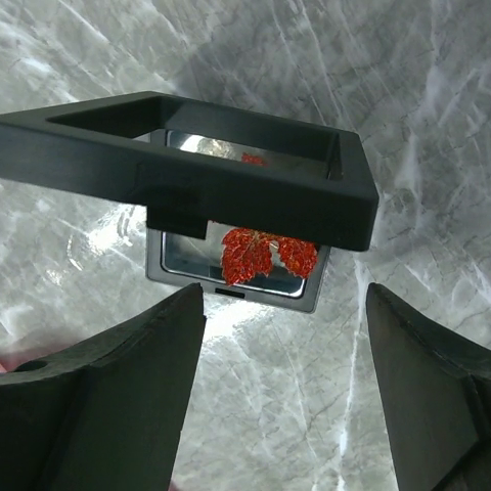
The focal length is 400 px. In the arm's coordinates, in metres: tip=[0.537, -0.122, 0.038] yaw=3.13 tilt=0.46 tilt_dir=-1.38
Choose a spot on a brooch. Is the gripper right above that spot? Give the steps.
Brooch: pixel (264, 256)
Where the gripper would land: (287, 282)
Offset right in the image ≈ -0.006 m
Offset up in the image ≈ 0.015 m
Image right, in the arm's axes = (cos(yaw), sin(yaw)) = (cos(3.13), sin(3.13)) = (-1.000, 0.012)
Image up, in the arm's axes = (-sin(yaw), cos(yaw)) = (-0.012, -1.000)
Move = offset right × image right + offset up × image up = -0.006 × (-1.000, 0.012) + 0.015 × (-0.012, -1.000) = (0.006, -0.015) m
Goal = tip + move = (0.537, -0.122) + (0.006, -0.015) = (0.543, -0.137) m
Distance to move = √(0.006² + (-0.015)²) = 0.016 m
Lined up (within 0.02 m)? 0.016 < 0.02, so yes
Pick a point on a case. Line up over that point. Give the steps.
Case: pixel (183, 179)
Where the gripper would land: (287, 282)
Offset right in the image ≈ -0.007 m
Offset up in the image ≈ 0.060 m
Image right, in the arm's axes = (cos(yaw), sin(yaw)) = (cos(3.13), sin(3.13)) = (-1.000, 0.012)
Image up, in the arm's axes = (-sin(yaw), cos(yaw)) = (-0.012, -1.000)
Move = offset right × image right + offset up × image up = -0.007 × (-1.000, 0.012) + 0.060 × (-0.012, -1.000) = (0.006, -0.060) m
Goal = tip + move = (0.537, -0.122) + (0.006, -0.060) = (0.543, -0.182) m
Distance to move = √(0.006² + (-0.060)²) = 0.060 m
Lined up before the move (within 0.02 m)? 0.060 ≥ 0.02, so no
